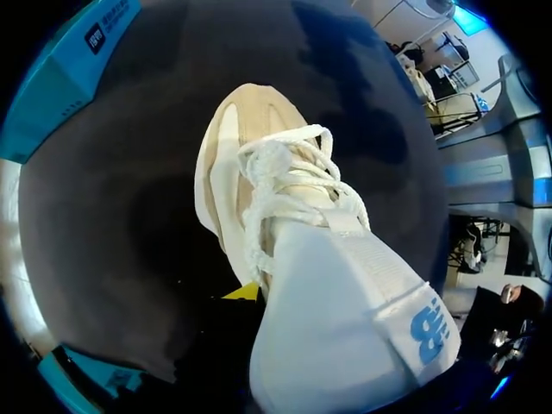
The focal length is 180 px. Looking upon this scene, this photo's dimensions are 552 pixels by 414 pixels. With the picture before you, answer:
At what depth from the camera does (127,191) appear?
149 millimetres

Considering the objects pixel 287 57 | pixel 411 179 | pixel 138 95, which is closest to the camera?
pixel 138 95

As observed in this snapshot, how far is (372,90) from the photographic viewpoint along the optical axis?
22.5 cm

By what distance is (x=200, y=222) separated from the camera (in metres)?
0.15

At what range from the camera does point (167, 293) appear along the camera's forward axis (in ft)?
0.51

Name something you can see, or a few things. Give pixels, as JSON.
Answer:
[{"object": "padded tongue", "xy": [345, 328]}]

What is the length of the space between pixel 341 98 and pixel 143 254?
1.026ft

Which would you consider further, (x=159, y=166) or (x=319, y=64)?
(x=319, y=64)

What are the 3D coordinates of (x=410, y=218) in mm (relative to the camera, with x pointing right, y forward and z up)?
(217, 233, -12)

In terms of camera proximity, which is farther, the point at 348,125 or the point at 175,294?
the point at 348,125

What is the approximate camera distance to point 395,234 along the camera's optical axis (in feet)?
0.73

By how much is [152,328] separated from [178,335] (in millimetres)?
36

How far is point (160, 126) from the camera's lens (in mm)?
158

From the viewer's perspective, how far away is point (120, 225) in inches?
5.74

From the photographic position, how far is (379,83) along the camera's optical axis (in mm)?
231

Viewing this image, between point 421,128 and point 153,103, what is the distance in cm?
46.3

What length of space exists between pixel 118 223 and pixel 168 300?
10.1cm

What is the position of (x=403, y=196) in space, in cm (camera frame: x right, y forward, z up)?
(19.8, 22.9, 2.3)
